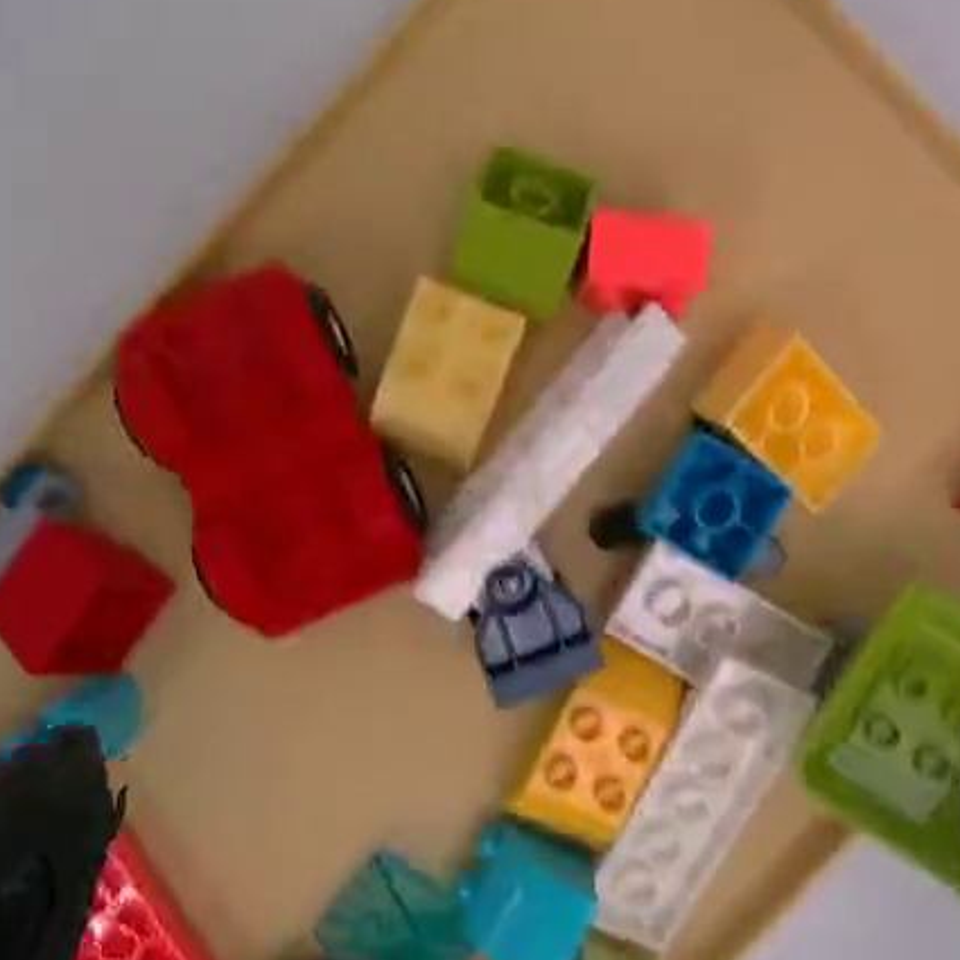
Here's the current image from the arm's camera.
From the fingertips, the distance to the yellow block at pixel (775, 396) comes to 6.7 inches.
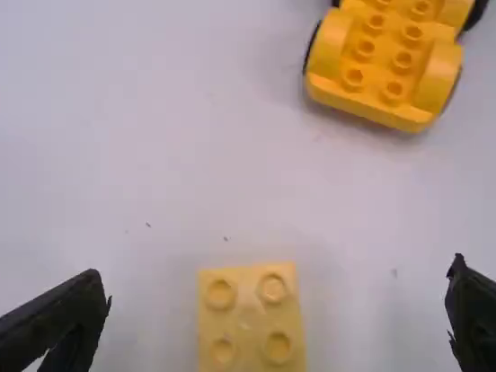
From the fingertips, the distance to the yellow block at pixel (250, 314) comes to 0.7 inches.
